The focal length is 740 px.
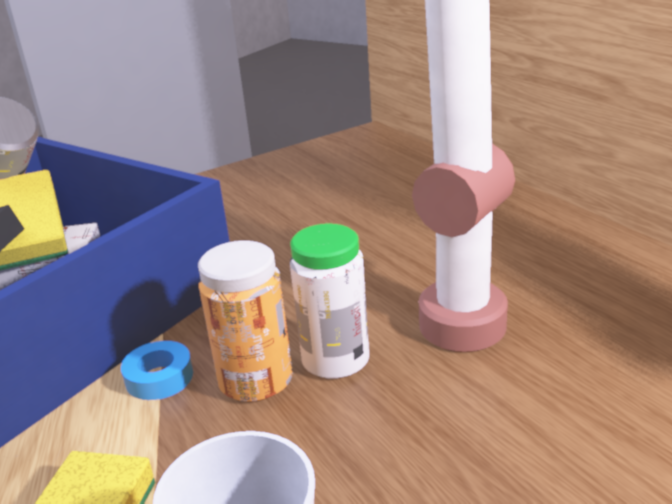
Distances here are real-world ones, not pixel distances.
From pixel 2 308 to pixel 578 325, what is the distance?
1.632 feet

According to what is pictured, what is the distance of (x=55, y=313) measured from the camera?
616 millimetres

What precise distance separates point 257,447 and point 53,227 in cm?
37.2

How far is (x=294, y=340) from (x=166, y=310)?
0.130m

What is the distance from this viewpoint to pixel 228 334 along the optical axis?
0.589 meters

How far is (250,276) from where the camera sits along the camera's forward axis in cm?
56.8

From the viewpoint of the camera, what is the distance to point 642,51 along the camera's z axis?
2.468 feet

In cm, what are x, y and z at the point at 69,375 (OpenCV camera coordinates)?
(-23.0, 10.7, 64.3)

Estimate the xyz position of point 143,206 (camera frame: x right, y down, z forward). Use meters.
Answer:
(-0.211, -0.050, 0.816)

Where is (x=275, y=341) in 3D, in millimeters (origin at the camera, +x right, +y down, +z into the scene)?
(-50, 73, 605)

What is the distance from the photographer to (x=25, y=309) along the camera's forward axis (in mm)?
592

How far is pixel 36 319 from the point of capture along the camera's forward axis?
0.602m

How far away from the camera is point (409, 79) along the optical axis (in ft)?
3.625

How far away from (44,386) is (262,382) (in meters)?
0.183

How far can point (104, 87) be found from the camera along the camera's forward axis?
1955 millimetres

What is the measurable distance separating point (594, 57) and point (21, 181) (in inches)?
24.43

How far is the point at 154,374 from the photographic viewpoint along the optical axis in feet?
2.098
